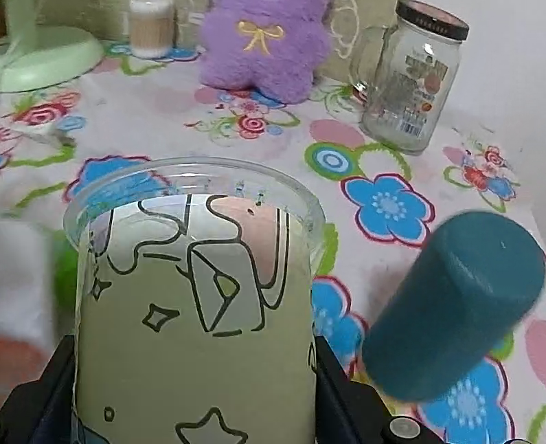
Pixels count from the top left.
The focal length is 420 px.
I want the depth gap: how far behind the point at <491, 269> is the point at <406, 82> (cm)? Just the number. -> 21.4
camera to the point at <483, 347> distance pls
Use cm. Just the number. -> 17.0
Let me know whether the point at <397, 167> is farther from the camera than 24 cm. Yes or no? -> Yes
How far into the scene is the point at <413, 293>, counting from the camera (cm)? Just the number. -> 18.2
